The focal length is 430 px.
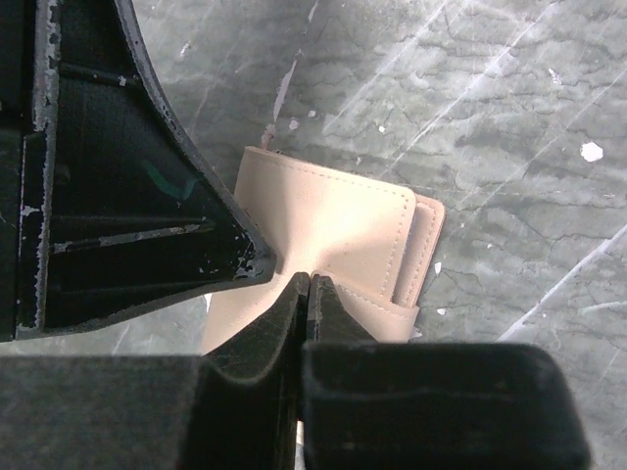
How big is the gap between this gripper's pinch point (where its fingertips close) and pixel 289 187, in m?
0.040

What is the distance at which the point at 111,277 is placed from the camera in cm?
11.8

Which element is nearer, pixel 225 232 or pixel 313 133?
pixel 225 232

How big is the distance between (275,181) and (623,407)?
157 mm

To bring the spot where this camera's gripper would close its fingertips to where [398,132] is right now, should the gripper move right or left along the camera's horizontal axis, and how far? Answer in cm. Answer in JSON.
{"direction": "right", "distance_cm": 3.3}

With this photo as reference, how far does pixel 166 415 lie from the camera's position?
0.032 m

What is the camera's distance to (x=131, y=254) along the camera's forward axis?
12.0cm

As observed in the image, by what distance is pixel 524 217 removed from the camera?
0.156 m

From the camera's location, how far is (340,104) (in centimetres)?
16.9

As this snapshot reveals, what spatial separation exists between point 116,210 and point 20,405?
0.289ft

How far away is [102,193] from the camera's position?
109 millimetres

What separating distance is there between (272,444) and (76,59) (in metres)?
0.088

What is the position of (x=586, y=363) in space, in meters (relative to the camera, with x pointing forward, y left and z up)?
(0.156, -0.103, -0.049)

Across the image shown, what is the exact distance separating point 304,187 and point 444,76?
6.7 cm

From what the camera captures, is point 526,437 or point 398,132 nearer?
point 526,437

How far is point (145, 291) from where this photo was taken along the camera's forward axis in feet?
0.414

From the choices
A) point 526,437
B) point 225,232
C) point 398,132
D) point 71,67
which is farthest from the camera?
point 398,132

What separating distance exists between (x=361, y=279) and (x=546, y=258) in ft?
0.230

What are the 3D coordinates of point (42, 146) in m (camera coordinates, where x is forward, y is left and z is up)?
(0.087, 0.054, 0.018)

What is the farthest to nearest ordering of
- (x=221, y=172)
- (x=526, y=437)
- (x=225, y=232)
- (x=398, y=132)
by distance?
(x=221, y=172)
(x=398, y=132)
(x=225, y=232)
(x=526, y=437)

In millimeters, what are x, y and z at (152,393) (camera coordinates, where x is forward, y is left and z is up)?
(33, 12, -12)

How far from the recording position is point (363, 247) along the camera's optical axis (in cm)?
15.5

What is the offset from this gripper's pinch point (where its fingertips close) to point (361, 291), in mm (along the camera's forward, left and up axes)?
(7, -18, -3)

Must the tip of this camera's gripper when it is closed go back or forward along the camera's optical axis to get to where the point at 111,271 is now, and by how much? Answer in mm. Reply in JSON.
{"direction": "back", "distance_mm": 32}

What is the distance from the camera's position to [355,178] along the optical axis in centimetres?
15.5

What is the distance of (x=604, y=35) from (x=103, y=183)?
0.168 metres

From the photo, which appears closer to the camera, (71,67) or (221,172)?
(71,67)
